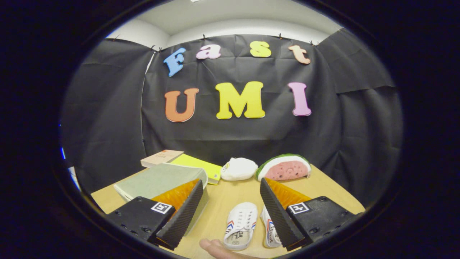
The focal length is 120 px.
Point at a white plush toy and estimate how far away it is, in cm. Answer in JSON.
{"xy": [238, 169], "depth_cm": 52.6}
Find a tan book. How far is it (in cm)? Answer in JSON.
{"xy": [161, 157], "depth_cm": 52.9}
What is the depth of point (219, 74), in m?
0.799
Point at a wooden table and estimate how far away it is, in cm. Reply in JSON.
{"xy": [230, 194], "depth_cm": 42.5}
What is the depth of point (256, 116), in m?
0.801
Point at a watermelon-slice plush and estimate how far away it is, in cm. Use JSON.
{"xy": [285, 167], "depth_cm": 48.6}
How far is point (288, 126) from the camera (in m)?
0.776
